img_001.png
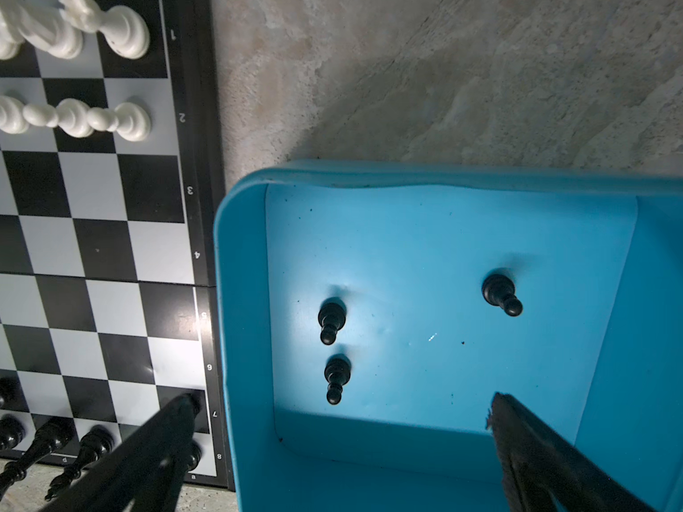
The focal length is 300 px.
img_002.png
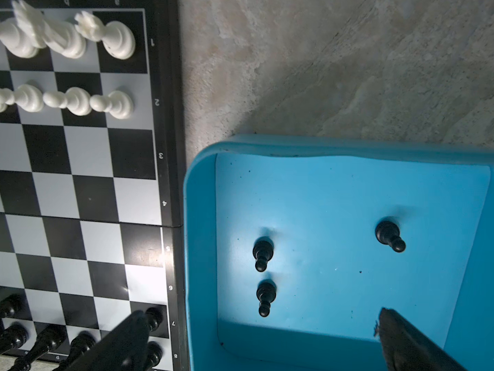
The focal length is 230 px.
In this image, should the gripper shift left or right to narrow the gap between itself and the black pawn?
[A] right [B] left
[A] right
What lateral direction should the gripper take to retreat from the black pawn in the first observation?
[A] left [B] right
[A] left
